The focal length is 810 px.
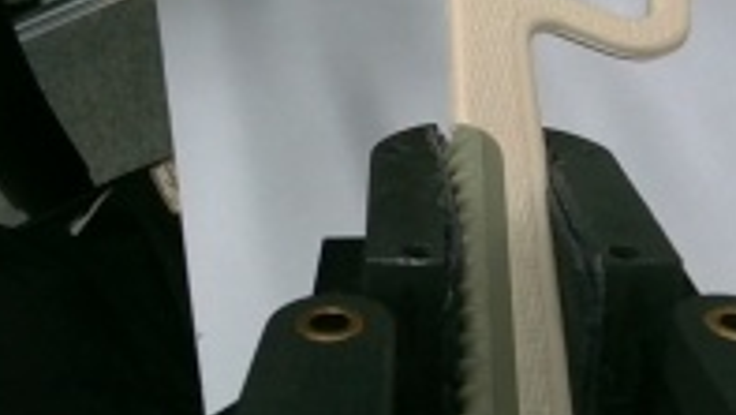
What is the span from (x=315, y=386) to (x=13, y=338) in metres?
0.333

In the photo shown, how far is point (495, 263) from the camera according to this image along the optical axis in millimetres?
88

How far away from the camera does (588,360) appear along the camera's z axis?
0.081 metres

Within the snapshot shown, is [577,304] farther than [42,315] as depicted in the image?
No

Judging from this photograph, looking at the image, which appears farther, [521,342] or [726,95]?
[726,95]

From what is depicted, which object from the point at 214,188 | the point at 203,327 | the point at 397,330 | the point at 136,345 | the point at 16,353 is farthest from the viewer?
the point at 136,345

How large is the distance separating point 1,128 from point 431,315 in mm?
545

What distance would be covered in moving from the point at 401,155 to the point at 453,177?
1.1 cm

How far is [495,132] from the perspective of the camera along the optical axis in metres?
0.100

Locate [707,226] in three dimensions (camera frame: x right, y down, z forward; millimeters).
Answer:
(105, 6, 245)

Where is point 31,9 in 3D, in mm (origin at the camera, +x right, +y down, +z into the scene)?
(-689, -409, 1677)

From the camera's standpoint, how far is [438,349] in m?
0.081

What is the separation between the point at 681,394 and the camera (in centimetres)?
6.9

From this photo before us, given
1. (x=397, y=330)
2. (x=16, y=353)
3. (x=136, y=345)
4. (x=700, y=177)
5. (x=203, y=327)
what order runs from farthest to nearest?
(x=136, y=345) > (x=16, y=353) > (x=203, y=327) > (x=700, y=177) > (x=397, y=330)

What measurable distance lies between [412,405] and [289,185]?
22.6 centimetres

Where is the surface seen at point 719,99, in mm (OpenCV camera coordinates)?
(119, -36, 265)

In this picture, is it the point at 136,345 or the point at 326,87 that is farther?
the point at 136,345

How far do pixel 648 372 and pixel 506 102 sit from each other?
0.039 meters

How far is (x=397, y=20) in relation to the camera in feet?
1.073

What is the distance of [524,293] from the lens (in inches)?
3.42

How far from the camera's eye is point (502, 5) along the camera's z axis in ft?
0.358

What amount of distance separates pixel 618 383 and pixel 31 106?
555 mm

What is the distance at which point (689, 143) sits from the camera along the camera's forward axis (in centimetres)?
26.0
